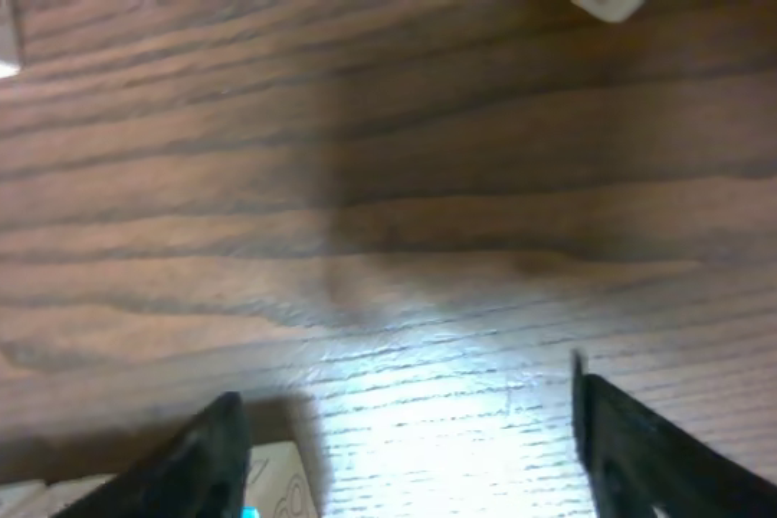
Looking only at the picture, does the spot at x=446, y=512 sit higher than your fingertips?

nope

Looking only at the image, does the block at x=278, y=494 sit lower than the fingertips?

yep

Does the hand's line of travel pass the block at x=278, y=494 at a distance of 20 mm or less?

nope

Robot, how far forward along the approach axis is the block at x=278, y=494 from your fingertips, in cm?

1.5 cm

